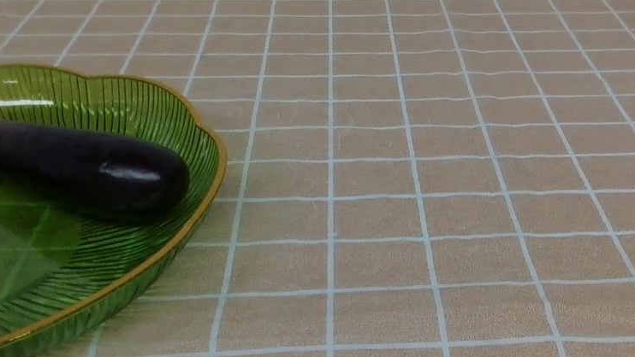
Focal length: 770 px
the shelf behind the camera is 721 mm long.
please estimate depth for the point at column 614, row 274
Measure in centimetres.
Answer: Somewhere near 35.2 cm.
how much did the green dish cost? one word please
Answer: unknown
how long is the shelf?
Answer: 721 mm
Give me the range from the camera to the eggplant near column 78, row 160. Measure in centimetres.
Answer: That's 37.8 cm.
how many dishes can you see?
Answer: just one
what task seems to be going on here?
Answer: maybe moving a vegetable to or from a dish
